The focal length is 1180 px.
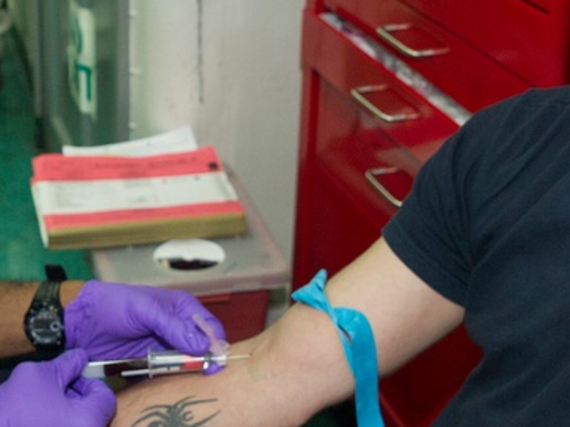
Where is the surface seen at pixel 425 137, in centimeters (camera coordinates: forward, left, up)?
(178, -21, 12)

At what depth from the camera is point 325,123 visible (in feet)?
7.23

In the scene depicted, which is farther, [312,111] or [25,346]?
[312,111]

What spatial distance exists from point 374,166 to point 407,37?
25 cm

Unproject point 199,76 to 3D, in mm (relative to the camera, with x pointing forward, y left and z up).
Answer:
(2372, 171, 275)

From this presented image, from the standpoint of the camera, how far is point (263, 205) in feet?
8.45

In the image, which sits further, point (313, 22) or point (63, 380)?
point (313, 22)

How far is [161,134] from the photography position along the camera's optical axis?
2398 millimetres

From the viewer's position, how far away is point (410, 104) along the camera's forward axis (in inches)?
72.1

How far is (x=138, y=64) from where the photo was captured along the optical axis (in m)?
2.37

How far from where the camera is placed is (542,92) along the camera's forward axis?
49.3 inches

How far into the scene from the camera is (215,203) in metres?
2.06

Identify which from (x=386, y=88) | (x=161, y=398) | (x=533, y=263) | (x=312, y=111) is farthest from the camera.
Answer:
(x=312, y=111)

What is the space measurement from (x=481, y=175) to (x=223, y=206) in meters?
0.89

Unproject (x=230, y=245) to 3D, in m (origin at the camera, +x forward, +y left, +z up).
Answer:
(2.03, 0.09, -0.06)

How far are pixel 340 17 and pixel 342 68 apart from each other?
0.38 feet

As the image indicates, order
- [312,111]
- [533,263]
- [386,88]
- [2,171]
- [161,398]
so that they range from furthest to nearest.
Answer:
1. [2,171]
2. [312,111]
3. [386,88]
4. [161,398]
5. [533,263]

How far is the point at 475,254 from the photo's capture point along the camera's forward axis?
4.05 ft

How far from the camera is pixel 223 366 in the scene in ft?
4.59

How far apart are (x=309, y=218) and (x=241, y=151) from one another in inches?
9.7

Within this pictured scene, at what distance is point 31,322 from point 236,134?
0.99 meters

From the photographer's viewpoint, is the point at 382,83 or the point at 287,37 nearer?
the point at 382,83

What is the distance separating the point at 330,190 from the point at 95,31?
27.9 inches
